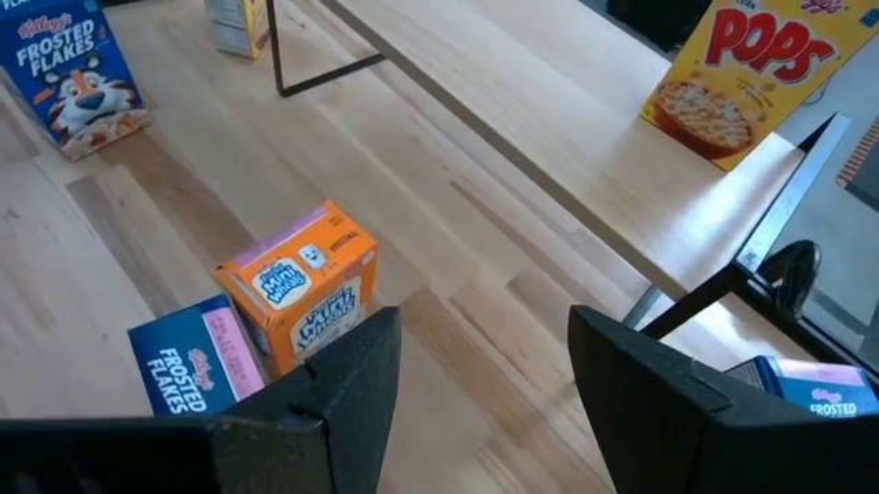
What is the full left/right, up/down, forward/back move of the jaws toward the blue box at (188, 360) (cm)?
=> 12.0 cm left, 5.3 cm down and 6.1 cm forward
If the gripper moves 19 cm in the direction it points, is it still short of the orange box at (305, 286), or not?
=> no
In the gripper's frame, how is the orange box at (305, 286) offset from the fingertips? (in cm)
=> 8.0 cm left, 3.7 cm down and 10.1 cm forward
